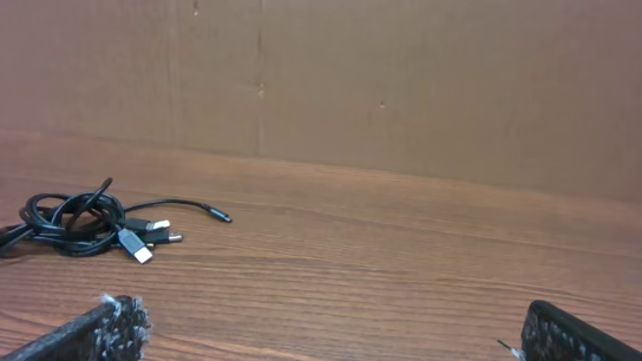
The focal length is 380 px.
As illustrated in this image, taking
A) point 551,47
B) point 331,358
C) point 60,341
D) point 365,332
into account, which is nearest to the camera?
point 60,341

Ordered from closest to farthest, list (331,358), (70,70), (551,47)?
(331,358)
(551,47)
(70,70)

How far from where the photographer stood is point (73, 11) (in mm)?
598

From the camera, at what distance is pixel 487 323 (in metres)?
0.341

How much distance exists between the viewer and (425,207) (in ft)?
1.746

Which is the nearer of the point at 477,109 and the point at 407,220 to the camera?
the point at 407,220

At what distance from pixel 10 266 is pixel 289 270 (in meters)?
0.264

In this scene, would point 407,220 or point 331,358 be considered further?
point 407,220

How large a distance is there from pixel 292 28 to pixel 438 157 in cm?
30.2

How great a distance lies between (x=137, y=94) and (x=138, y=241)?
33.9cm

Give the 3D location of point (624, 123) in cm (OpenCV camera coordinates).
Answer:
(45.8, -8.6, 55.0)

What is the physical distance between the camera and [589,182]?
0.595 metres

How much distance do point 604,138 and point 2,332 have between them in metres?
0.751

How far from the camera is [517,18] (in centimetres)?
51.5

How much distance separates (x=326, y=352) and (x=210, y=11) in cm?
49.8

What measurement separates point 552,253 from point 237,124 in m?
0.492

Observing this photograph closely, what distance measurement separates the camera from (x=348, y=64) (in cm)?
57.4

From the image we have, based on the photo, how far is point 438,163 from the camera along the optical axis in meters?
0.617

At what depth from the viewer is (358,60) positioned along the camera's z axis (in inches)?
22.44

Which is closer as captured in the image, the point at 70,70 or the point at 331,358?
the point at 331,358

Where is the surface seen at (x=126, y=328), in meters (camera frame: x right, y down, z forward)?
(-0.043, 0.033, 0.087)

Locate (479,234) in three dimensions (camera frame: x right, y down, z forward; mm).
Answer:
(202, 68, 476)

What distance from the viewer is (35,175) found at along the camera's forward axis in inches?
21.41
